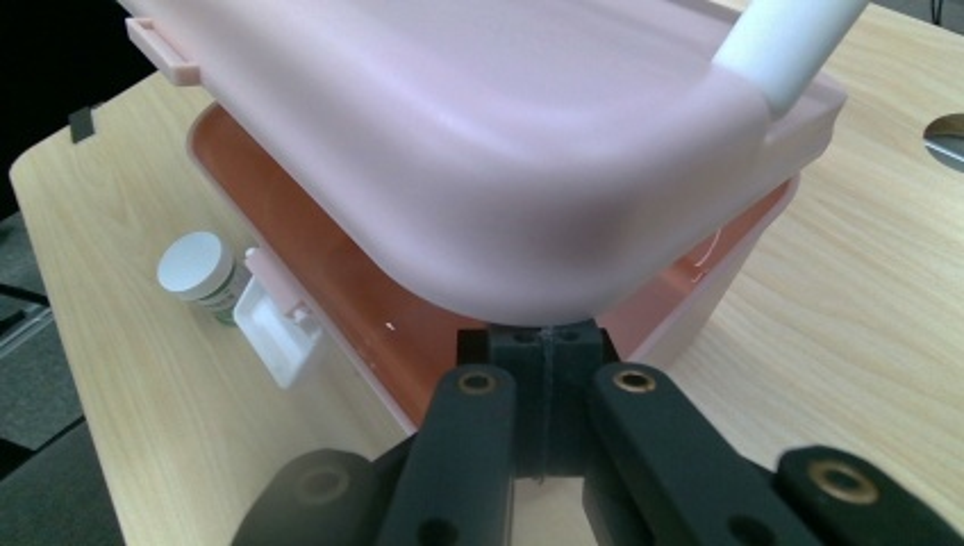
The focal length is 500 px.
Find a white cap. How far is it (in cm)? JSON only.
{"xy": [196, 265], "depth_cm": 28.3}
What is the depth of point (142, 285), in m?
0.35
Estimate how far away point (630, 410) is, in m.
0.07
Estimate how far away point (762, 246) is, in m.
0.28
